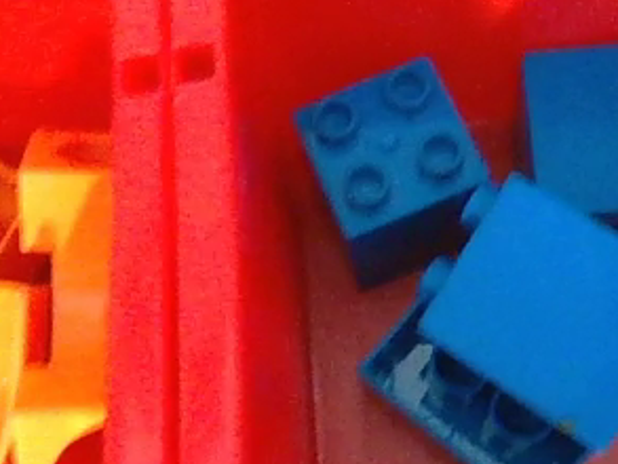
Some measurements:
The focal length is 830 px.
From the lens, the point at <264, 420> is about 13 cm away.
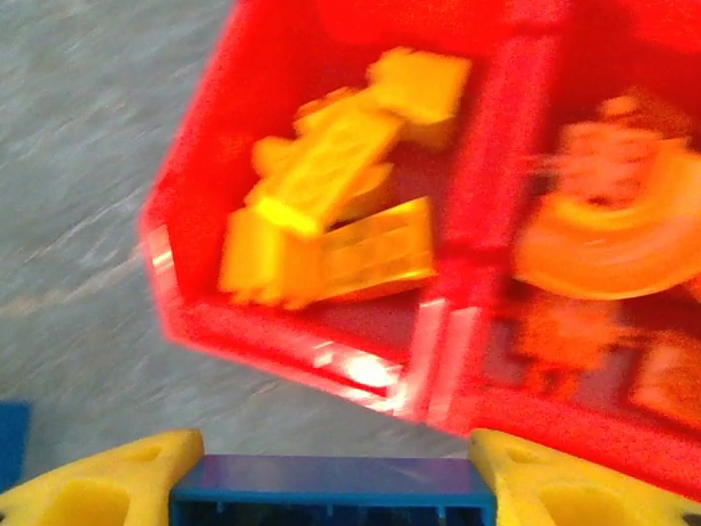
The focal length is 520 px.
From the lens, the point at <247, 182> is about 25 cm away.
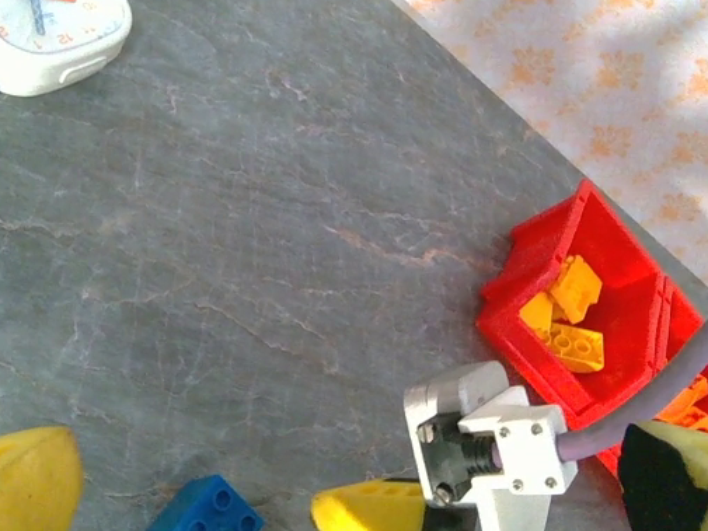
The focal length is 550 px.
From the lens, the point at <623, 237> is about 50 cm away.
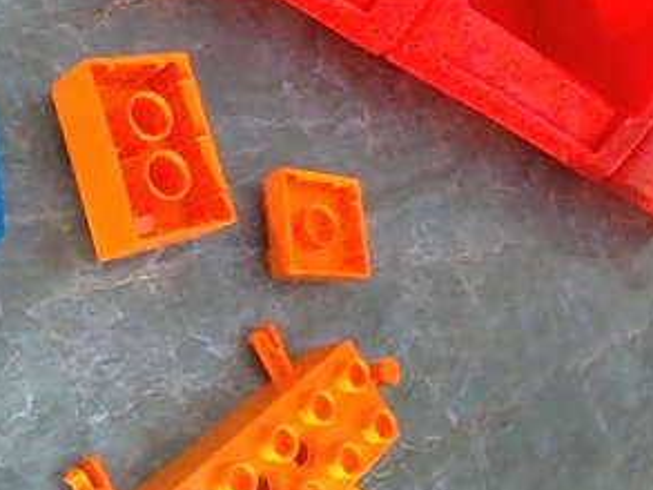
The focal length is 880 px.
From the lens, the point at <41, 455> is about 21 cm away.
